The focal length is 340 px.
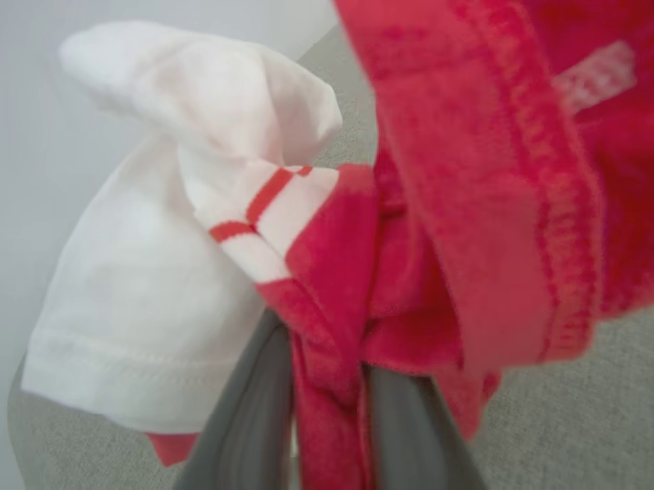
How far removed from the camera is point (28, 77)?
0.907 ft

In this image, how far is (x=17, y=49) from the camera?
26.4 centimetres

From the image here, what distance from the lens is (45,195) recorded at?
32.3 cm

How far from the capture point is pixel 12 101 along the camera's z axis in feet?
0.902

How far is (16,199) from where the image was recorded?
30.4 centimetres

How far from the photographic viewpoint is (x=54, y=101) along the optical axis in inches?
11.78

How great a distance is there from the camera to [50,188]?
324 millimetres

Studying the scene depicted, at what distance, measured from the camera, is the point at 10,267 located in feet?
1.056

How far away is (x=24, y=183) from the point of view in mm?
305
